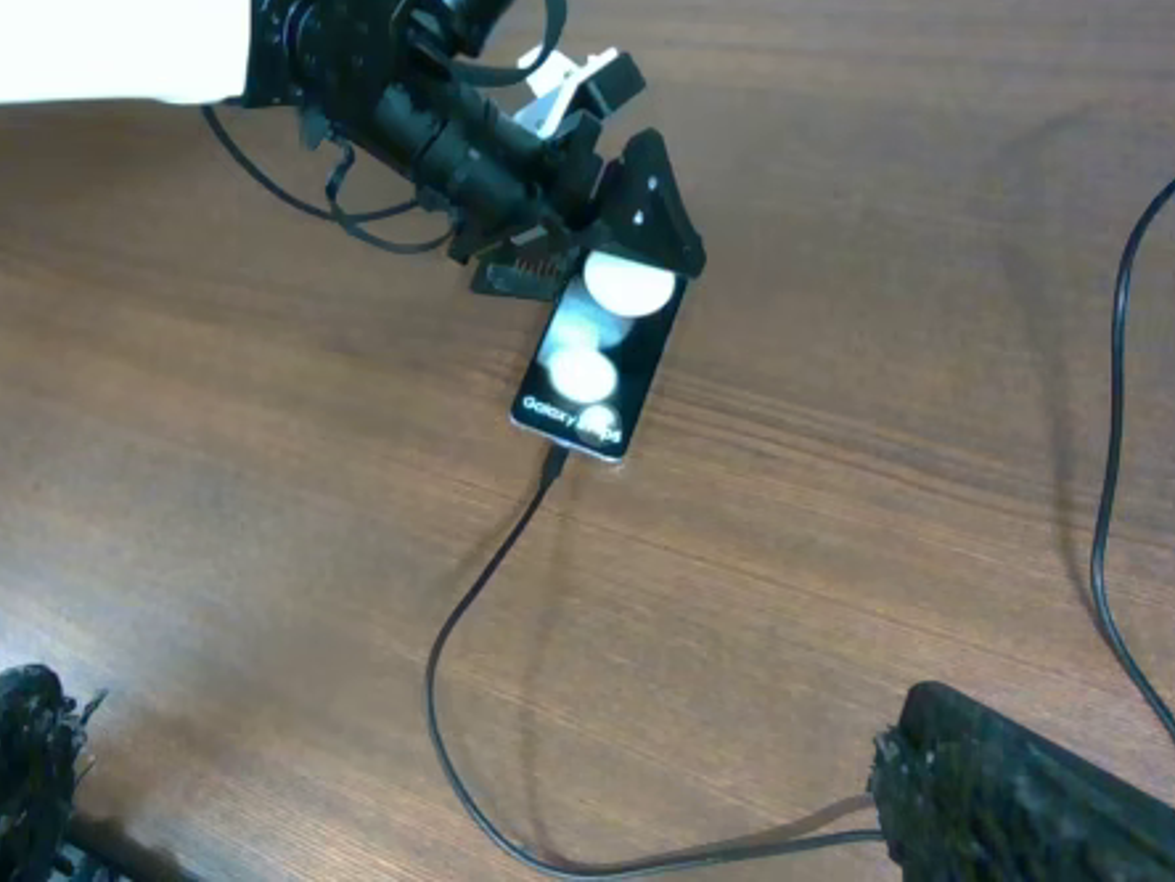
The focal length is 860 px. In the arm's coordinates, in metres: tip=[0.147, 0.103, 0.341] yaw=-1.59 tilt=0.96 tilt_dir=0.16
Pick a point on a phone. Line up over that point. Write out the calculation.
Phone: at (591, 369)
Spot straight below the gripper: (677, 843)
Gap right in the image ≈ -0.026 m
Gap up in the image ≈ 0.258 m
Image right, in the arm's axes = (cos(yaw), sin(yaw)) = (cos(-1.59), sin(-1.59)) = (-0.019, -1.000)
Image up, in the arm's axes = (-sin(yaw), cos(yaw)) = (1.000, -0.019)
Move = gap right · image right + gap up · image up = -0.026 · (-0.019, -1.000) + 0.258 · (1.000, -0.019) = (0.258, 0.021) m
New position = tip + move = (0.147, 0.103) + (0.258, 0.021) = (0.405, 0.124) m
Length of the move = √(0.258² + 0.021²) = 0.259 m
Lined up before the move (within 0.02 m)? 0.259 ≥ 0.02, so no
